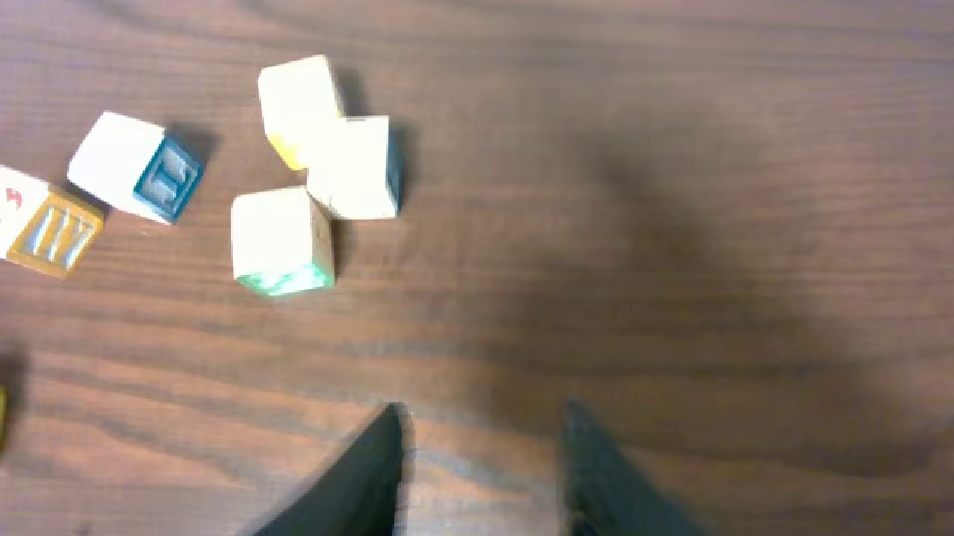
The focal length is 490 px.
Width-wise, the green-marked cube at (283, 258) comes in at 3.7 cm.
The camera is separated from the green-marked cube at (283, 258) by 17.5 cm.
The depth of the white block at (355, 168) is 18.7 cm.
